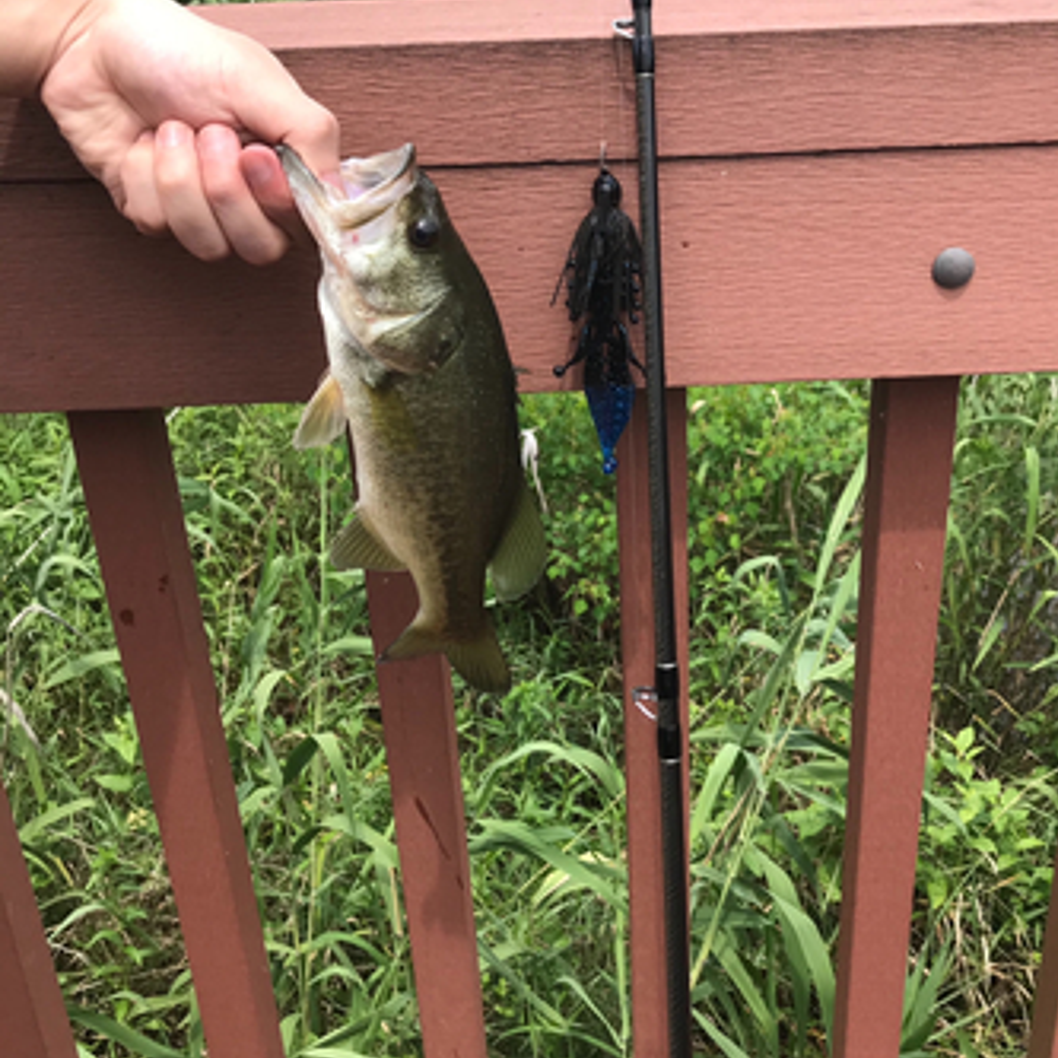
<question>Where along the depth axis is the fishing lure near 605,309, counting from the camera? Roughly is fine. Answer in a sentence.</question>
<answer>The z-distance from the camera to the fishing lure near 605,309 is 67 cm.</answer>
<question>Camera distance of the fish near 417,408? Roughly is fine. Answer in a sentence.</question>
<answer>The image puts the fish near 417,408 at a depth of 63 cm.</answer>
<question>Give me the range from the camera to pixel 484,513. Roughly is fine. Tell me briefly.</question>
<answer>The depth of pixel 484,513 is 66 cm.</answer>
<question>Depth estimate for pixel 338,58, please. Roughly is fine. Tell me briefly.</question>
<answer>The camera sees pixel 338,58 at a depth of 65 cm.</answer>
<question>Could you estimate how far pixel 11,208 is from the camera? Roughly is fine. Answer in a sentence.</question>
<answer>In this image, the depth of pixel 11,208 is roughly 68 cm.</answer>
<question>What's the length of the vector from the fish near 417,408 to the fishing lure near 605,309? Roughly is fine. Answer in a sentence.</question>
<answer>Going straight from the fish near 417,408 to the fishing lure near 605,309 covers 9 cm.</answer>
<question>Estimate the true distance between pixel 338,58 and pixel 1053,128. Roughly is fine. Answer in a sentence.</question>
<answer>The actual distance between pixel 338,58 and pixel 1053,128 is close to 28 cm.</answer>
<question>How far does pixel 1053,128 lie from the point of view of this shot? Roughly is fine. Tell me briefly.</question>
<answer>The range from the camera to pixel 1053,128 is 66 cm.</answer>
